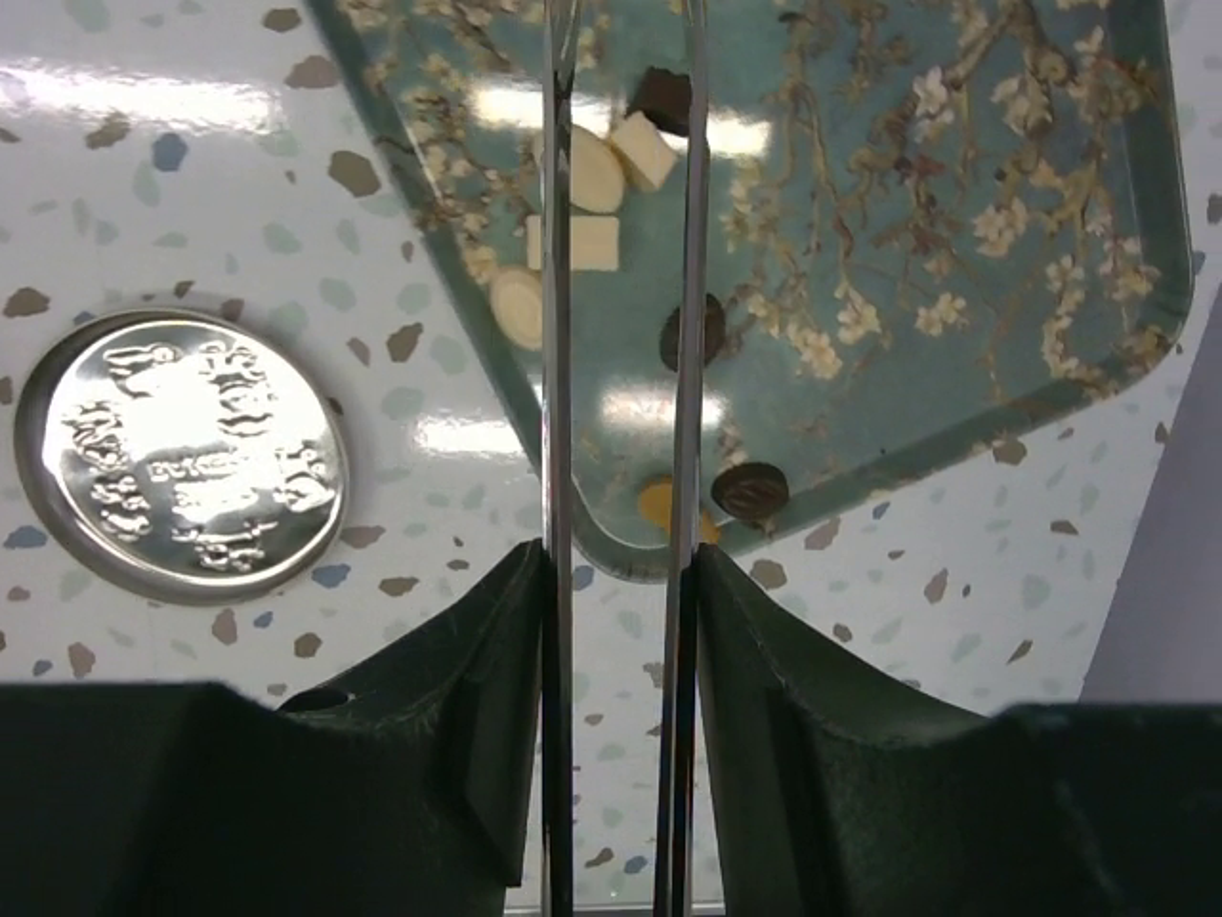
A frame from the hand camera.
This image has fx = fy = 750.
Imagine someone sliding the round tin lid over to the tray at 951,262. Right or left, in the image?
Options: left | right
right
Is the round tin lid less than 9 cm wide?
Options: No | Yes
No
